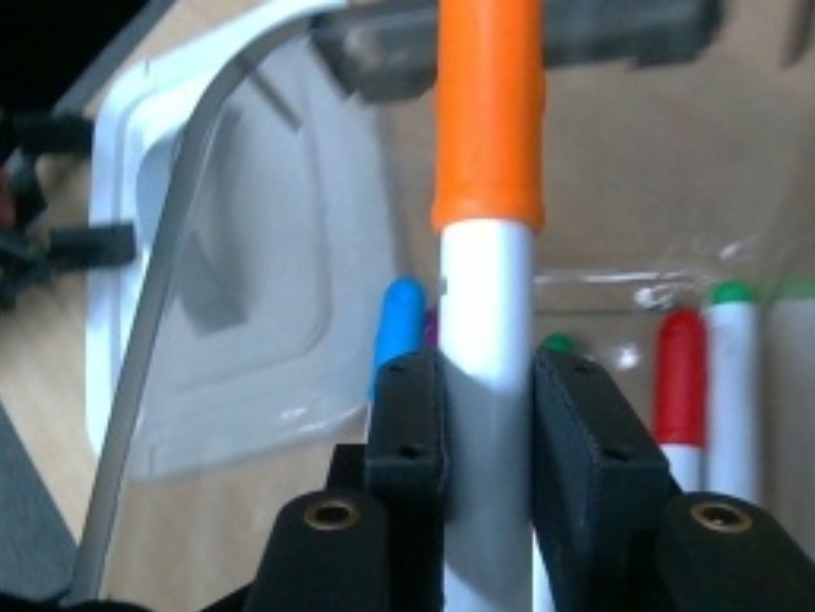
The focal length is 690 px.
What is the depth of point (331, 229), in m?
0.304
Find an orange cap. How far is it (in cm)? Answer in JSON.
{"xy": [489, 58], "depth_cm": 10.8}
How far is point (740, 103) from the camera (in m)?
0.171
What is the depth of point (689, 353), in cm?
22.4
